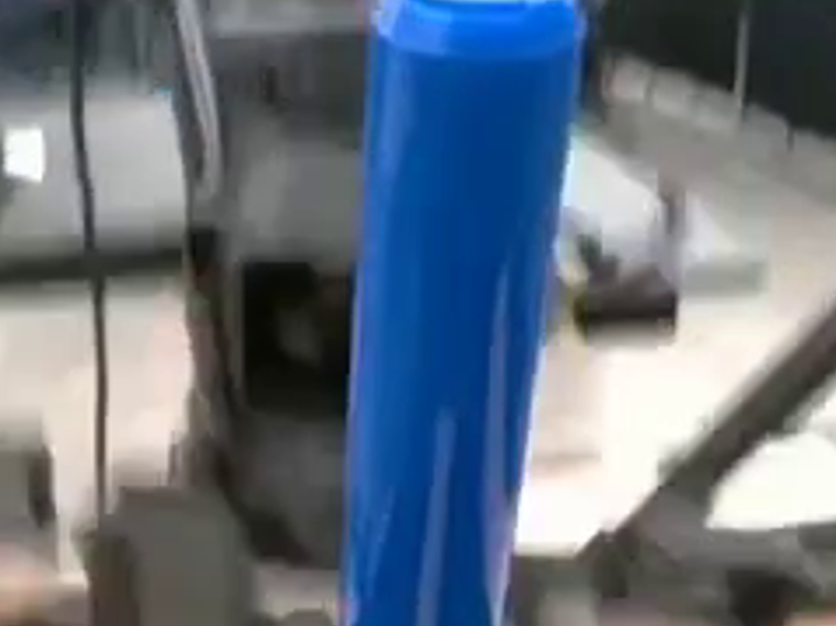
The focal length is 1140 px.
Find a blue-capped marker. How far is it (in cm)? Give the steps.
Position in the image: (449, 340)
Edges: (348, 479), (519, 498)
Apparent span = sqrt((519 - 348)^2 + (498 - 479)^2) = 172 px
Actual span ≈ 1.1 cm
Distance from the camera = focal length * actual span / apparent span = 1140 * 1.1 / 172 = 7.3 cm
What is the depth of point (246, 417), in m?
0.23
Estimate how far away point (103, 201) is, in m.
0.91
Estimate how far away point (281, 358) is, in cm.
22.9
